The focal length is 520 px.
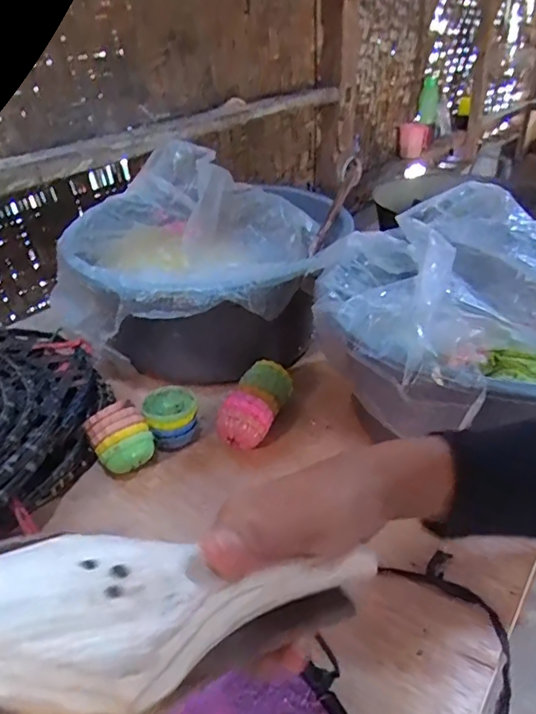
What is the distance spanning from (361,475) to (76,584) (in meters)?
0.140

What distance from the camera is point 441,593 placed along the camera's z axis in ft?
1.488

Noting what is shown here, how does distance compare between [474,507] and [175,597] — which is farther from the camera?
[474,507]

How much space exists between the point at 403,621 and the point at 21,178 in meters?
0.828

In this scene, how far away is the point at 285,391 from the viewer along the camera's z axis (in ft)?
2.120

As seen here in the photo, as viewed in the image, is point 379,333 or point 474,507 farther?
point 379,333

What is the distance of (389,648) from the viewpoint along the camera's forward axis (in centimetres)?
41.6

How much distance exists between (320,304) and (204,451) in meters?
0.221

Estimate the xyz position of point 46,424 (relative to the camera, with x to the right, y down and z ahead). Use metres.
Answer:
(-0.225, 0.068, 0.529)

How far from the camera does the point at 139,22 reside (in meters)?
1.045

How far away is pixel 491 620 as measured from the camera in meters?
0.431

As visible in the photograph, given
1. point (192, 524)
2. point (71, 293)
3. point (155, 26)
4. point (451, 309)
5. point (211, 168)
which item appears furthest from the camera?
point (155, 26)

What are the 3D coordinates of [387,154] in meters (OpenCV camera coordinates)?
(0.435, -0.737, 1.894)

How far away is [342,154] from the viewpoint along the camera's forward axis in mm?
1563

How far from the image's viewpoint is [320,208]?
0.845 m

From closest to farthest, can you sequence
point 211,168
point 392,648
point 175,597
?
point 175,597 < point 392,648 < point 211,168

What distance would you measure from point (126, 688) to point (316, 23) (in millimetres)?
1561

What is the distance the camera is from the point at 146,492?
1.842 ft

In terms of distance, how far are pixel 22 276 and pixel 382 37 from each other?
1.367 meters

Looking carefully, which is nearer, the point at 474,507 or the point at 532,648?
the point at 474,507

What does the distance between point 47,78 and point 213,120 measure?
0.330m

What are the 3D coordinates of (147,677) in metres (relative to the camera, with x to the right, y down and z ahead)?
(-0.039, 0.104, 0.169)

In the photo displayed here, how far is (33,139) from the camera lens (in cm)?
94.7
